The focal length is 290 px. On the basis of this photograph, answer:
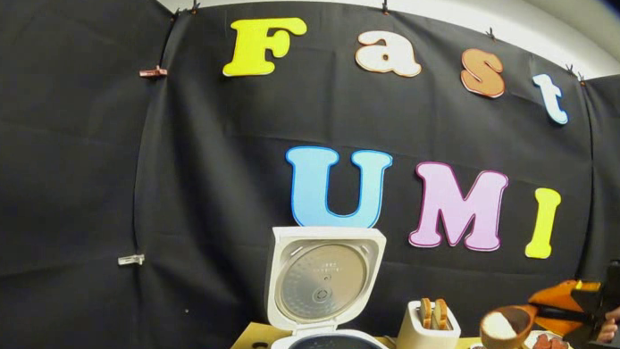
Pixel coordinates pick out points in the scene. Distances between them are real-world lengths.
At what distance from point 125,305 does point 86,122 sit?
672mm

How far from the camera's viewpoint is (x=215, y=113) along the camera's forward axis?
0.919 metres

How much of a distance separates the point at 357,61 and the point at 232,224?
772 millimetres

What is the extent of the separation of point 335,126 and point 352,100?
0.122 meters

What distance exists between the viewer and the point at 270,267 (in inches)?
18.92

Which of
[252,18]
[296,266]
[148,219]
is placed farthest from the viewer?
[252,18]

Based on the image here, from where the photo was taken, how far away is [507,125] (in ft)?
2.876

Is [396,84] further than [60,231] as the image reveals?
Yes

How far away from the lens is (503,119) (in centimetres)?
88.0

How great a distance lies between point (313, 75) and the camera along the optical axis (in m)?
0.938

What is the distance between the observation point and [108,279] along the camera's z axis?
646 mm

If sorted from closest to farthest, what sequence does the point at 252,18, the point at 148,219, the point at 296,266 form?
the point at 296,266, the point at 148,219, the point at 252,18

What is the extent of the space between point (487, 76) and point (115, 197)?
1.396 m

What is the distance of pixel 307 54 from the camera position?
3.102ft

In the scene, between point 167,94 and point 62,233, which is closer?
point 62,233

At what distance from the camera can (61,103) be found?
0.516m

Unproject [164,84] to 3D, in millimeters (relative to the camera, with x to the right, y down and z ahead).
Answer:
(-513, -407, 918)

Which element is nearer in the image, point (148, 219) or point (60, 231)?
point (60, 231)

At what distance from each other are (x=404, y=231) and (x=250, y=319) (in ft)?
2.044

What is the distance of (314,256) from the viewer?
511 millimetres

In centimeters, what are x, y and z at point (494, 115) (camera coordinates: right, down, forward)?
(68.3, -28.4, 88.6)

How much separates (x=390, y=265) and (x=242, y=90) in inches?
32.35

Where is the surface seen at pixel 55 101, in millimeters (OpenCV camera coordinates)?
(-627, -265, 497)
